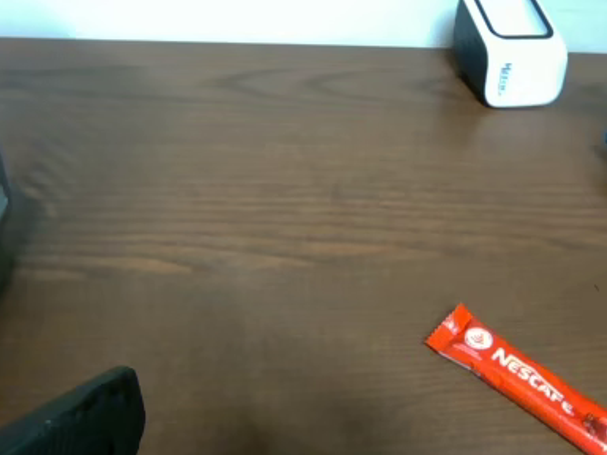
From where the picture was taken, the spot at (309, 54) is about 22.4 inches away.
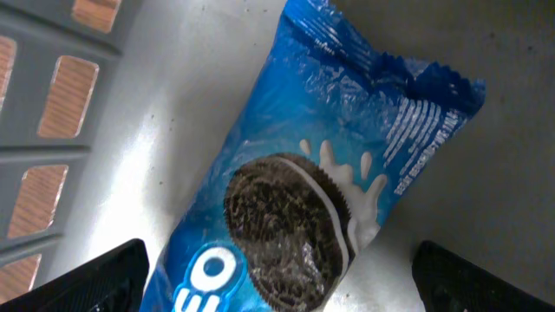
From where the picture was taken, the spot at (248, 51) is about 3.9 inches away.
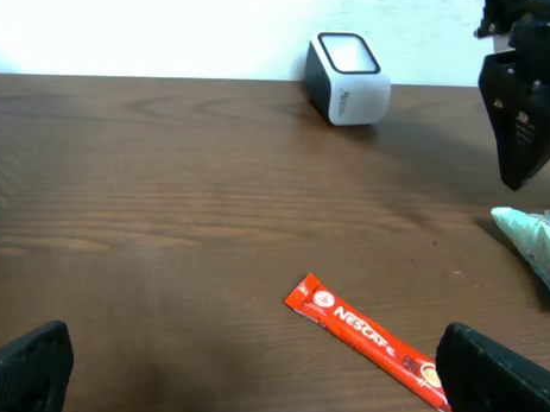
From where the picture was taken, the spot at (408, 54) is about 25.3 inches away.
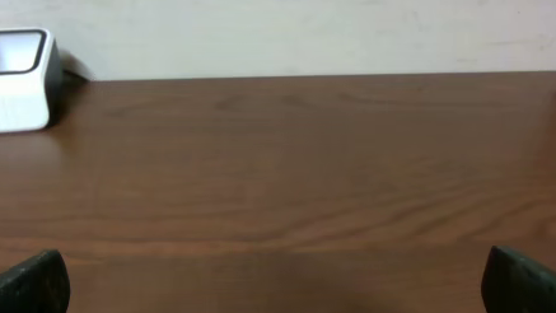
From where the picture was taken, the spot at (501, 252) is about 3.6 inches away.
